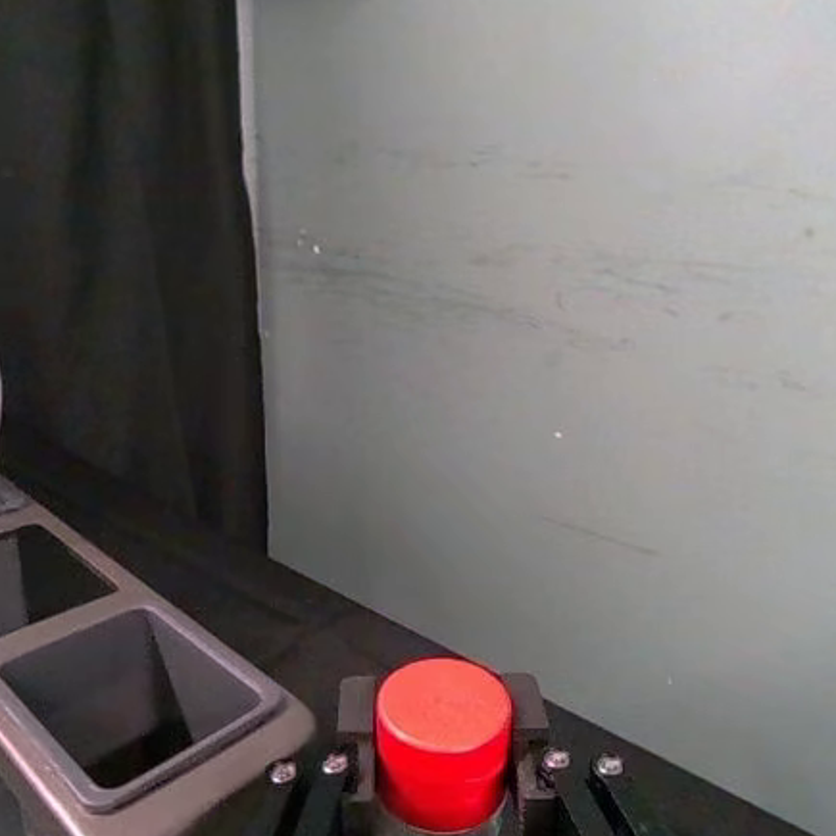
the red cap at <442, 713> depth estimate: 5.2 inches
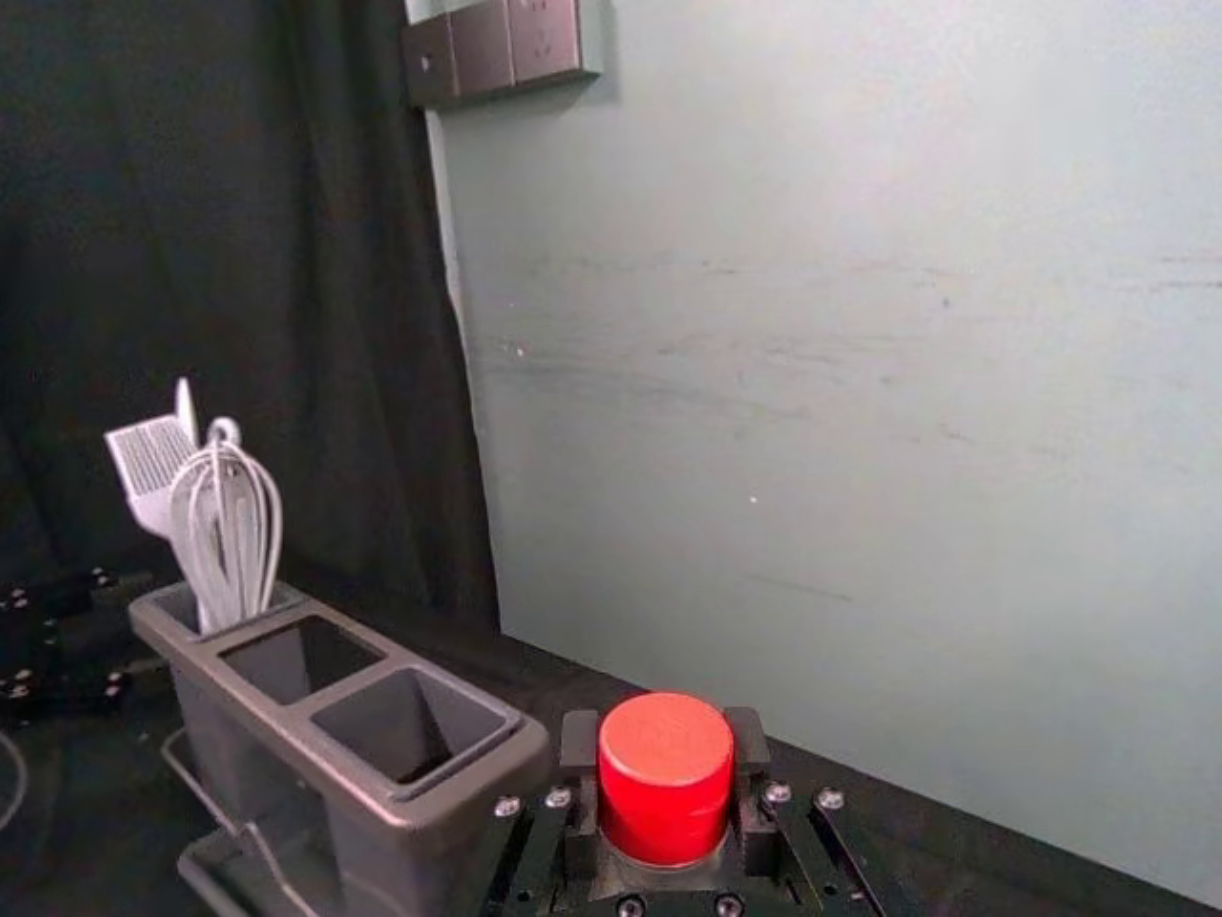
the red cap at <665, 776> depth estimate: 4.9 inches
